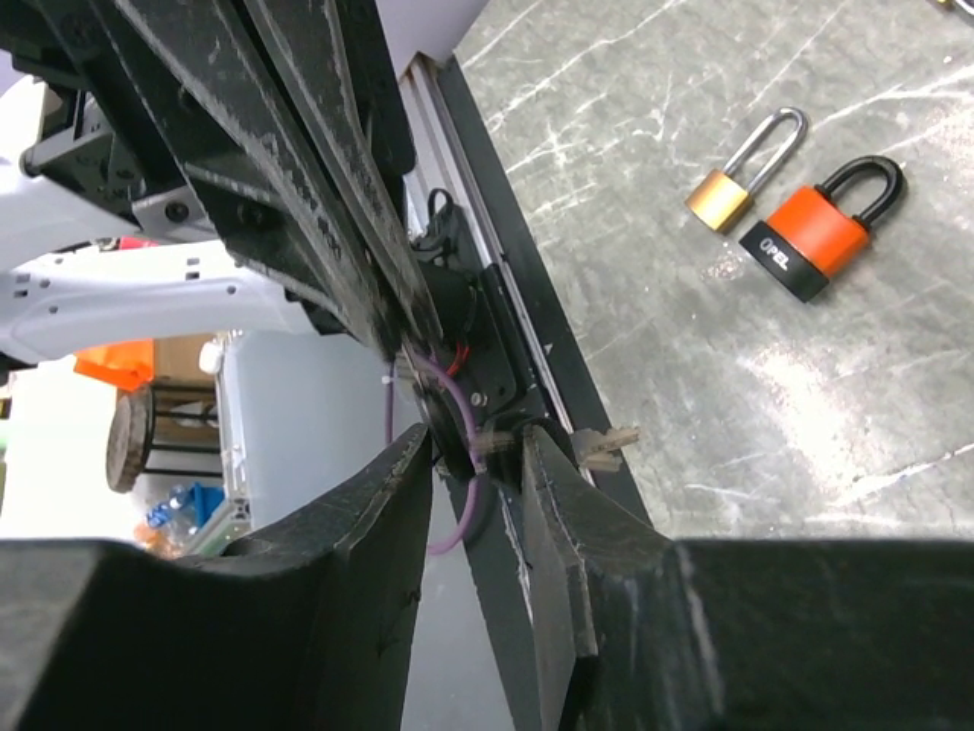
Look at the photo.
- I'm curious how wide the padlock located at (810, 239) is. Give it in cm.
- approximately 4 centimeters
